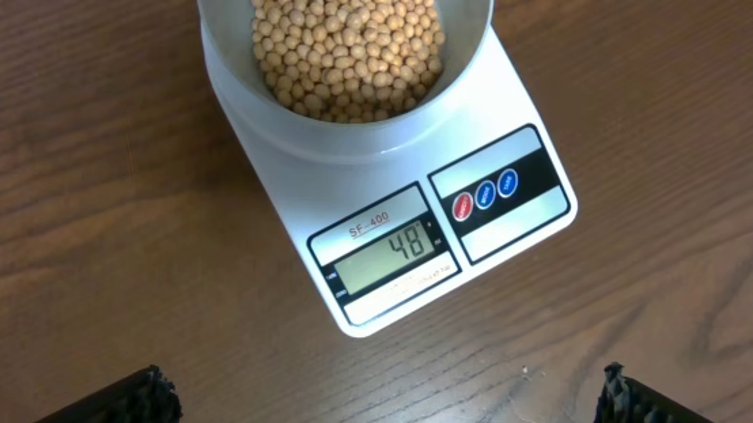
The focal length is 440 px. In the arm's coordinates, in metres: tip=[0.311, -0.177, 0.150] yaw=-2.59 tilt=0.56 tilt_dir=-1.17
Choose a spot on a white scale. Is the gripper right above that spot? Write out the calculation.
White scale: at (403, 223)
Going straight down, the gripper lands at: (361, 332)
Offset right in the picture ≈ 0.021 m
Offset up in the picture ≈ 0.059 m
Picture right, in the arm's axes = (cos(yaw), sin(yaw)) = (cos(-2.59), sin(-2.59)) = (-0.852, -0.524)
Picture up, in the arm's axes = (-sin(yaw), cos(yaw)) = (0.524, -0.852)
Move = offset right × picture right + offset up × picture up = 0.021 × (-0.852, -0.524) + 0.059 × (0.524, -0.852) = (0.013, -0.061) m
New position = tip + move = (0.311, -0.177) + (0.013, -0.061) = (0.324, -0.238) m
Length of the move = √(0.013² + (-0.061)²) = 0.062 m
Lined up (within 0.02 m)? 0.062 ≥ 0.02, so no
